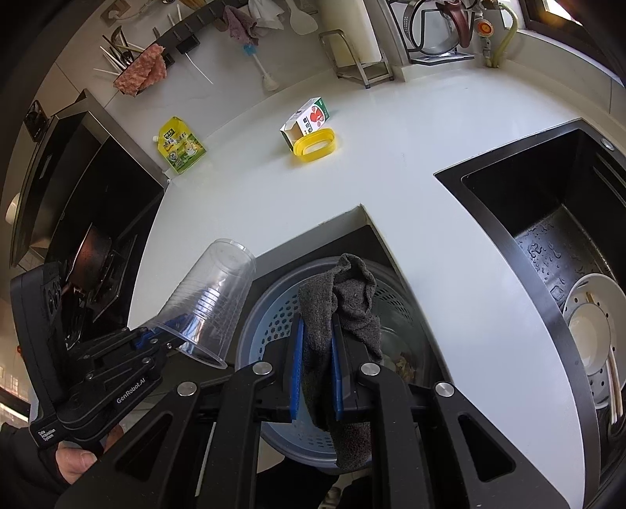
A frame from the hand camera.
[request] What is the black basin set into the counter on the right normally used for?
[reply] Washing dishes
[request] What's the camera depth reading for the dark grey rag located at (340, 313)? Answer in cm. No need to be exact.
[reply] About 12 centimeters.
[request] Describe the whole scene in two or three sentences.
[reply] A wide-angle view shows a kitchen with a white counter, a black sink holding dishes on the right, and a stove area on the left. Black gripper jaws with blue inner strips hold a dark grey cloth over a colander in an open drawer or recess, while a second gripper at the left holds a clear plastic cup. A yellow pouch, a small box and a yellow ring-shaped item sit on the counter.
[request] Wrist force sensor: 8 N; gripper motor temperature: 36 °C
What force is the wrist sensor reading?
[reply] The wrist force sensor reads 8 N.
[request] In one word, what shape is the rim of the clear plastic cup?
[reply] Round
